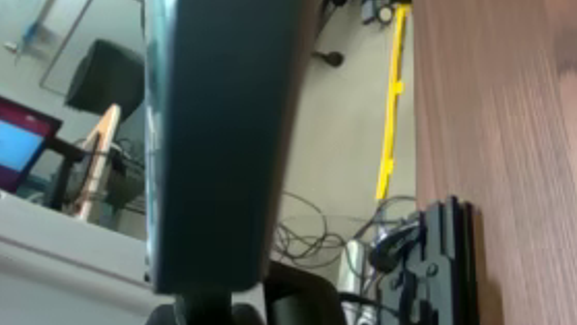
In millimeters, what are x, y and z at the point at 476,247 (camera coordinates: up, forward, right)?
(-57, 491, 128)

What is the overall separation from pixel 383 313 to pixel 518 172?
0.447ft

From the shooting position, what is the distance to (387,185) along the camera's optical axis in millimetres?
1957

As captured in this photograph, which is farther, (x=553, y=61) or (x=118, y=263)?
(x=553, y=61)

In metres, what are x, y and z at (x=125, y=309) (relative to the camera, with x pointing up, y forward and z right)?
(-0.071, 0.330, -0.080)

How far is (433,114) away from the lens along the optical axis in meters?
0.587

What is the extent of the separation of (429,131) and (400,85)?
1.539 m

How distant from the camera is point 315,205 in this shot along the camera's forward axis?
2.271 m

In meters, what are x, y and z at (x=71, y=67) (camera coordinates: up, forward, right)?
(0.488, 3.333, -1.120)

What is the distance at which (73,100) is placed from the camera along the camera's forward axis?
3216 mm

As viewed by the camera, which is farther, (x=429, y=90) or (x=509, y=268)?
(x=429, y=90)

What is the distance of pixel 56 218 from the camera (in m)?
0.337

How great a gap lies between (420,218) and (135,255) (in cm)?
24.3

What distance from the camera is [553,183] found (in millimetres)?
453

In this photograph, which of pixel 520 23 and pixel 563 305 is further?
pixel 520 23

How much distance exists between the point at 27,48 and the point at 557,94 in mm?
3208

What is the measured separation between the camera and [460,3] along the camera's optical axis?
0.604 metres

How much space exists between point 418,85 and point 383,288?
0.196 m

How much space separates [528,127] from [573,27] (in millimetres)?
75

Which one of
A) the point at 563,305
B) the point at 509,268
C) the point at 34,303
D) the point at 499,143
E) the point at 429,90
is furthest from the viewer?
the point at 429,90

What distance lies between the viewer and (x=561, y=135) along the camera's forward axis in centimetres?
46.1

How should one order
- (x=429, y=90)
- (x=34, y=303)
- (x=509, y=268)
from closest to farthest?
(x=34, y=303)
(x=509, y=268)
(x=429, y=90)

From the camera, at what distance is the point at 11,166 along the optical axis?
1.626 metres
